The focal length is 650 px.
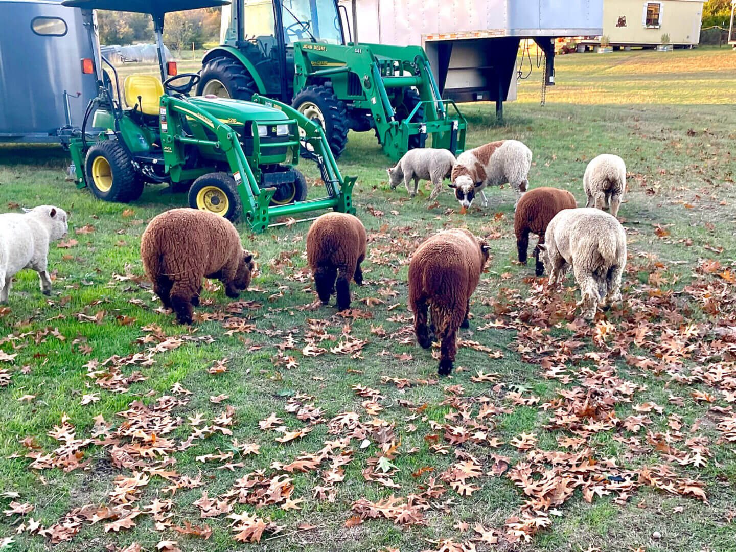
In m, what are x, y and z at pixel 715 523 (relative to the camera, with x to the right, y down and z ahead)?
(1.97, 1.40, 3.71)

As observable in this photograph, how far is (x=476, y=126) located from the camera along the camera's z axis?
66.8 ft

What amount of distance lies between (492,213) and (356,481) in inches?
306

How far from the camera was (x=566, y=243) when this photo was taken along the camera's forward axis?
673cm

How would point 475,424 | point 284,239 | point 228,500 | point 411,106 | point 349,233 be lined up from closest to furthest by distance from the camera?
point 228,500, point 475,424, point 349,233, point 284,239, point 411,106

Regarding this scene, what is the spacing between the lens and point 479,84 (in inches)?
789

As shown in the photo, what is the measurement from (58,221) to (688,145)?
15.4 m

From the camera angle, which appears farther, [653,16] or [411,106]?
[653,16]

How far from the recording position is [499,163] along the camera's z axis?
11.3 meters

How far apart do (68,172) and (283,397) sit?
395 inches

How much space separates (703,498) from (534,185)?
9.43 m

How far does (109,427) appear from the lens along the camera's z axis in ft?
15.4

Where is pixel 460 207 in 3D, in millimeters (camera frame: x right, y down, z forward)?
(1625, -1202, 11531)

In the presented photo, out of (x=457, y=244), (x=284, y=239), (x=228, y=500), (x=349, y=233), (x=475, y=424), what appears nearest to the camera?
(x=228, y=500)

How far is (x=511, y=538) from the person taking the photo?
3607 millimetres

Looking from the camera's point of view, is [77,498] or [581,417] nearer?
[77,498]

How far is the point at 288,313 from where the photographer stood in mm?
6875

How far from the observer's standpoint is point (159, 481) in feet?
13.6

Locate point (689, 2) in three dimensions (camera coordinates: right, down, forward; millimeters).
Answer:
(23794, -20203, 48406)

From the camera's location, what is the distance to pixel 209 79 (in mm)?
14945

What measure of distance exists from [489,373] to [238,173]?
5.12m

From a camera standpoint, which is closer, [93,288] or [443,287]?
[443,287]

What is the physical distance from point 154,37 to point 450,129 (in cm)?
660
